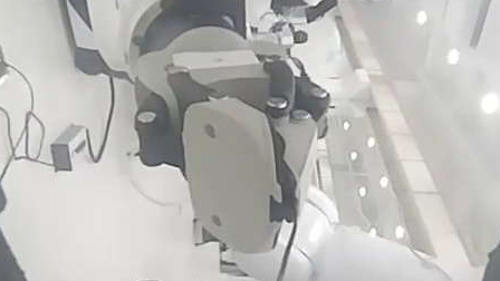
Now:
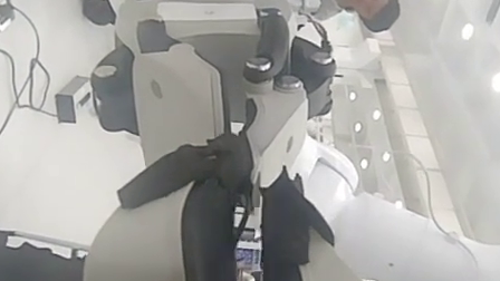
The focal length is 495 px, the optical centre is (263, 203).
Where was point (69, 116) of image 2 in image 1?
[65, 164]
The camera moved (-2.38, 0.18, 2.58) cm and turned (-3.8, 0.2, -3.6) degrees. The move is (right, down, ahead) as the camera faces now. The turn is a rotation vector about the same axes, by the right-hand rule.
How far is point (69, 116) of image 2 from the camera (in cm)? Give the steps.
Match in image 1: (65, 164)
Lens distortion: small
Corrected for the turn = (65, 164) rotated by (3.8, -0.2, 3.6) degrees = (65, 118)
Parallax in x = 65 - 69 = -4 px, too small to triangulate
Depth: about 217.8 cm
